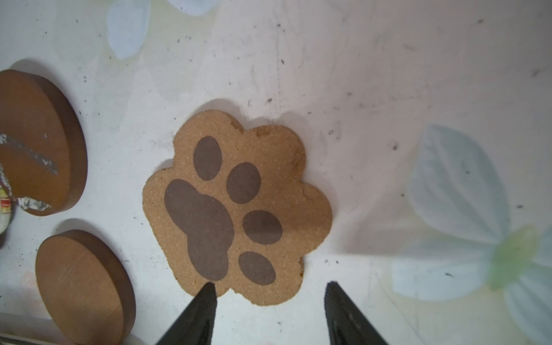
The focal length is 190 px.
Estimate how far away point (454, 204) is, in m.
0.092
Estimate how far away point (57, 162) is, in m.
0.148
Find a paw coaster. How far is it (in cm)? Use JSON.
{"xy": [239, 205], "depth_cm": 11.8}
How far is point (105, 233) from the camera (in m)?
0.163
